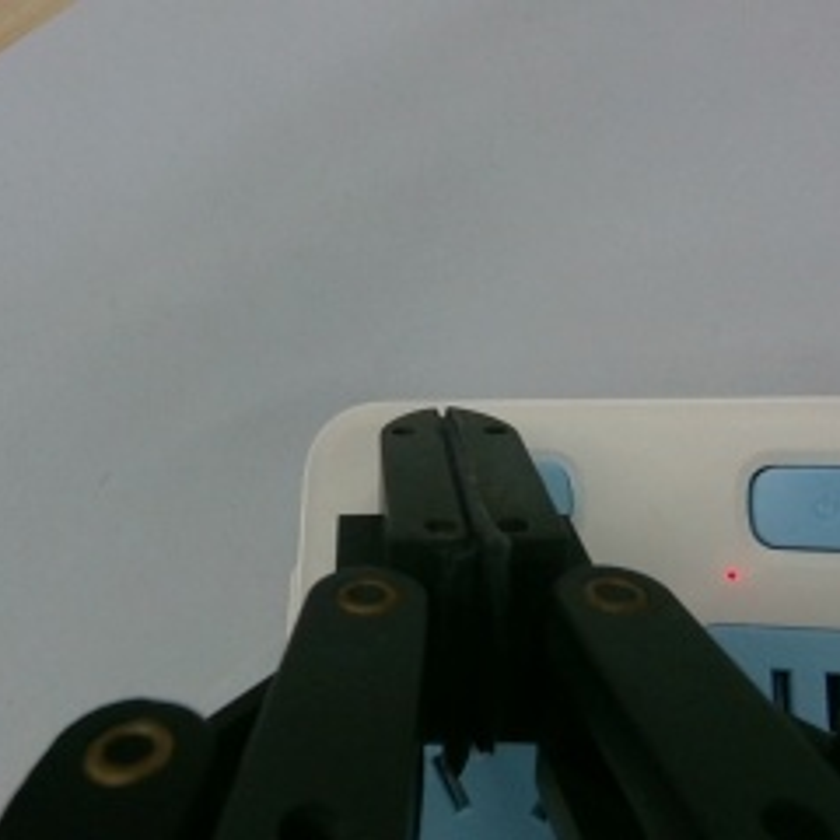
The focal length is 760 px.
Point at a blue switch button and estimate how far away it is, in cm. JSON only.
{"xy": [827, 509], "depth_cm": 10.1}
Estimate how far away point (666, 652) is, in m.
0.06
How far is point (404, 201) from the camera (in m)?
0.16
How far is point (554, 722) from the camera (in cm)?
7.5
